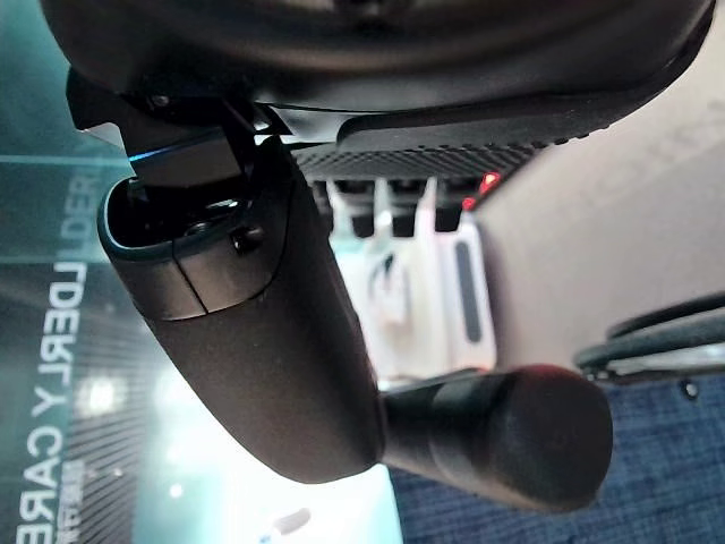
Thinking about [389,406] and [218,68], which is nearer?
[218,68]

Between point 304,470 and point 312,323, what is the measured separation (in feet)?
0.132

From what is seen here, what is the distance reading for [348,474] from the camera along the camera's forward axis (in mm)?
87

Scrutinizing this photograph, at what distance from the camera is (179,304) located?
0.201 ft

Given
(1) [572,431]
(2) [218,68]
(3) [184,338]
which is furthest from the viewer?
(1) [572,431]

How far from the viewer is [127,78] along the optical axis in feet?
0.143

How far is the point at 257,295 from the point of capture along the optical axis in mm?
62

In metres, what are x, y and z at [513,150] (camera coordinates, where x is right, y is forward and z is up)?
(0.031, 0.072, 0.028)

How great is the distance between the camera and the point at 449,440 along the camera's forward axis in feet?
0.327

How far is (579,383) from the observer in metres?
0.102

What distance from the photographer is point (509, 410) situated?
0.304ft

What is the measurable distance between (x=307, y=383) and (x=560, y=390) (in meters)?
0.073

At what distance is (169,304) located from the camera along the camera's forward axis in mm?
61

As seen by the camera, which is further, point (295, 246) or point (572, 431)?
point (572, 431)

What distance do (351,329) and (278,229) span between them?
3.0cm

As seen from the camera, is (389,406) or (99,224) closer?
(99,224)

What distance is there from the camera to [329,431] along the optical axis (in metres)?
0.080

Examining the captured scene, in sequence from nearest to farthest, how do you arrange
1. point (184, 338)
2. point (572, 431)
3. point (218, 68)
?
point (218, 68) → point (184, 338) → point (572, 431)

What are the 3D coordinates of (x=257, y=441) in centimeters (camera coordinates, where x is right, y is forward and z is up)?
(-2.4, 7.9, -3.6)

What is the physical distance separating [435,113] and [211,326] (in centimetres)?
5.5

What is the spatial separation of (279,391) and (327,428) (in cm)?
1.6

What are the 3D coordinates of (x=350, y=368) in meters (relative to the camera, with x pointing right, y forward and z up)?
(-0.003, 0.078, -0.019)
